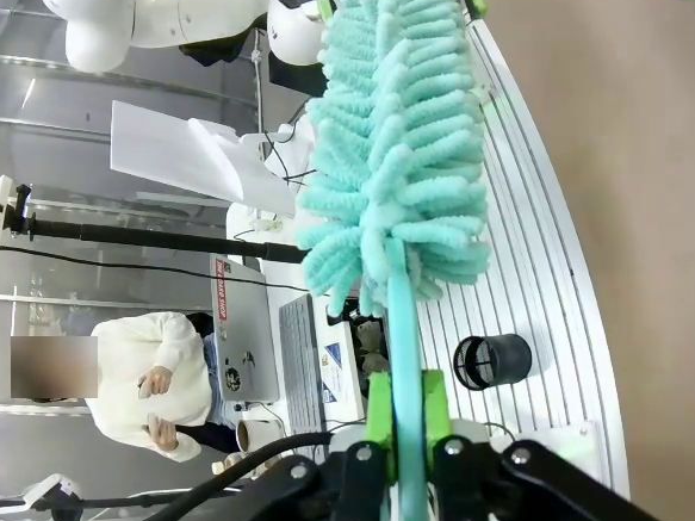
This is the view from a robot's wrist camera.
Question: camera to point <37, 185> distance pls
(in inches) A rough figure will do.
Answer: From where the picture was taken, point <37, 185> is about 90in away.

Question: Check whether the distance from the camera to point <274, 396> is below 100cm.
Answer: Yes.

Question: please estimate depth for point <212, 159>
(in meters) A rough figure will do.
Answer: The z-distance from the camera to point <212, 159> is 0.87m.

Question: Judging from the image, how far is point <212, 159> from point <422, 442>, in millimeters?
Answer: The real-world distance between point <212, 159> and point <422, 442> is approximately 849mm.

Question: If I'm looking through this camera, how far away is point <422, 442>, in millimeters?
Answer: Point <422, 442> appears at a camera distance of 122mm.

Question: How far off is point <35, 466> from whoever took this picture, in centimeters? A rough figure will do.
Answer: The distance between the lens and point <35, 466> is 181cm.

